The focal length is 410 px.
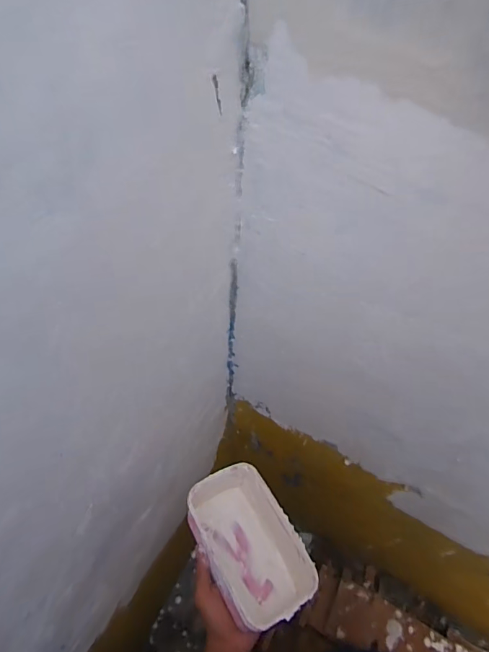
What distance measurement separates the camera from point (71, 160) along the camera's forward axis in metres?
0.274

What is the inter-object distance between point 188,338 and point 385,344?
29.1 cm

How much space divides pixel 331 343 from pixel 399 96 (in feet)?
1.286

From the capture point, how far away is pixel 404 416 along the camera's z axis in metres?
0.715

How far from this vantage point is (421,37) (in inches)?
13.10

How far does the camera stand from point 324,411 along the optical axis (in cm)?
85.6

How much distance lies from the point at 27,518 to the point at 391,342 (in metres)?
0.499

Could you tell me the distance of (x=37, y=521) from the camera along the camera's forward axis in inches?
16.67

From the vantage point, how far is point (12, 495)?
0.371m

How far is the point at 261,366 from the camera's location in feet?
2.792

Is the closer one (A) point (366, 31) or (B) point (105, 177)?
(B) point (105, 177)

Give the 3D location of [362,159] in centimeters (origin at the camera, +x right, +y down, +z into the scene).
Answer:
(12.2, -17.2, 42.8)

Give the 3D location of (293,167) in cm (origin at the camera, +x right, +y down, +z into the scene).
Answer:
(5.6, -18.0, 46.9)

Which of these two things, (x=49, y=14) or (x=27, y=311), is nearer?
(x=49, y=14)

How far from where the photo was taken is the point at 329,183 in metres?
0.465

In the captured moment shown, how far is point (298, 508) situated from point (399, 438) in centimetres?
84.9

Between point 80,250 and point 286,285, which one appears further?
point 286,285

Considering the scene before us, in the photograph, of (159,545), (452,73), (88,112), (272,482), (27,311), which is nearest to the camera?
(88,112)

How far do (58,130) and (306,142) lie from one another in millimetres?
271

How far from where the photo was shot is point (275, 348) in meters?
0.779

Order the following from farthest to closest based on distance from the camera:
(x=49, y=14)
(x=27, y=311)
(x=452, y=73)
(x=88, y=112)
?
(x=452, y=73) > (x=27, y=311) > (x=88, y=112) > (x=49, y=14)

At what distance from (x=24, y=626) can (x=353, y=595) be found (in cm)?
117.2

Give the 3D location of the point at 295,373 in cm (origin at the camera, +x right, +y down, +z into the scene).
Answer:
(9.9, 9.2, 80.8)
